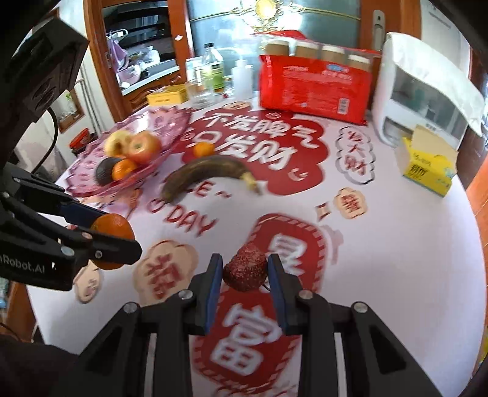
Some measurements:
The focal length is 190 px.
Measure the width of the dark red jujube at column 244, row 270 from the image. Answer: Probably around 2.7 cm.
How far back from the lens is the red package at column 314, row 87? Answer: I'd say 35.1 cm.
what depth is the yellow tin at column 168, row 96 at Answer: It's 53.2 cm away.
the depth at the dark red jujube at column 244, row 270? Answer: That's 11.2 cm.
